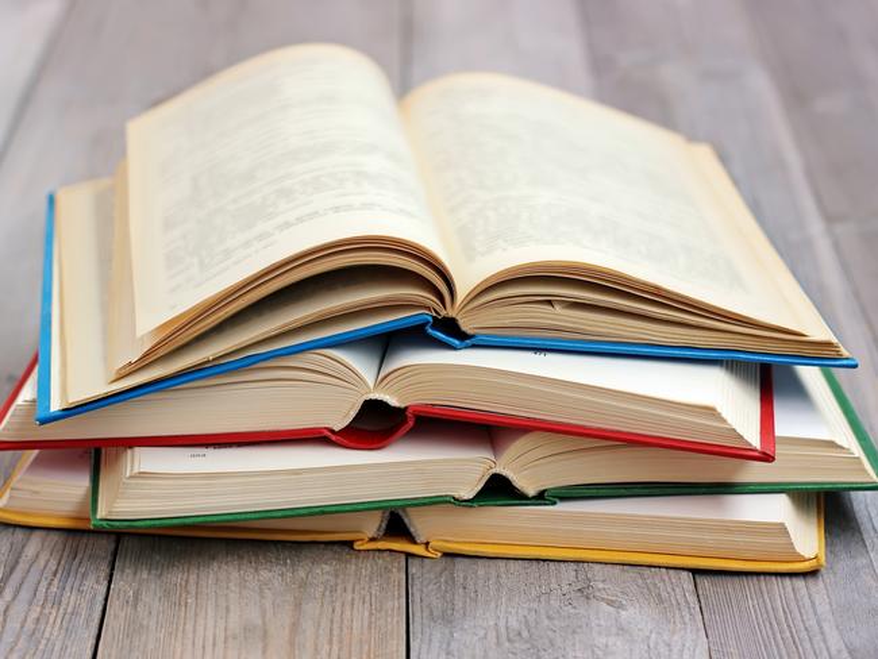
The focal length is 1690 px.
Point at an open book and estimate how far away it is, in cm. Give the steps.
Position in the image: (420, 223)
Opposite edges: (58, 201), (777, 255)
Apparent size = √((777 - 58)² + (255 - 201)²) = 721 px
True size ≈ 24.5 cm
Distance from the camera = focal length × true size / apparent size = 1690 × 24.5 / 721 = 57.4 cm
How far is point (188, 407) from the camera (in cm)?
55.6
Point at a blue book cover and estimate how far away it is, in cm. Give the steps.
Position in the image: (366, 330)
Opposite edges: (42, 350), (853, 363)
Apparent size = √((853 - 42)² + (363 - 350)²) = 811 px
True size ≈ 26.5 cm
Distance from the camera = focal length × true size / apparent size = 1690 × 26.5 / 811 = 55.2 cm
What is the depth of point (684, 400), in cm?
54.4
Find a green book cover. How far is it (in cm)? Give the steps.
Position in the image: (742, 488)
Opposite edges: (550, 498), (874, 444)
Apparent size = √((874 - 550)² + (498 - 444)²) = 328 px
True size ≈ 11.2 cm
Distance from the camera = focal length × true size / apparent size = 1690 × 11.2 / 328 = 57.7 cm
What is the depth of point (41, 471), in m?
0.589
